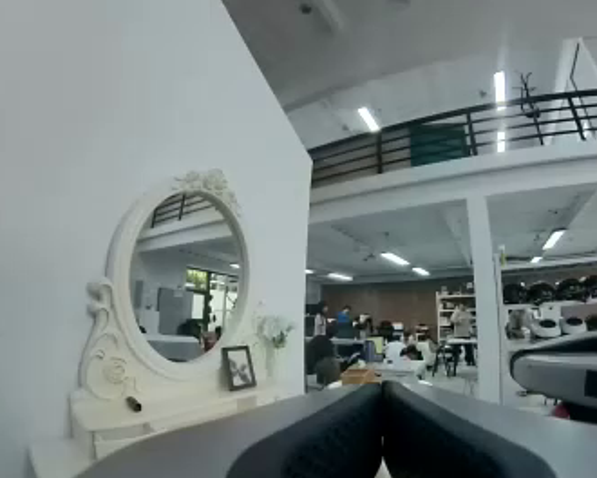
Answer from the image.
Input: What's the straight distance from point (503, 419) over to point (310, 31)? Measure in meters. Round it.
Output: 5.5 metres
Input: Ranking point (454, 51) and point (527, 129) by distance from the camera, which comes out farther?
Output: point (454, 51)
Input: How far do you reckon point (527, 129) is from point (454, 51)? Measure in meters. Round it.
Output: 1.9 metres
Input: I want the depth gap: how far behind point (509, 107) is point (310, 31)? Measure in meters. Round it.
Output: 1.1 metres
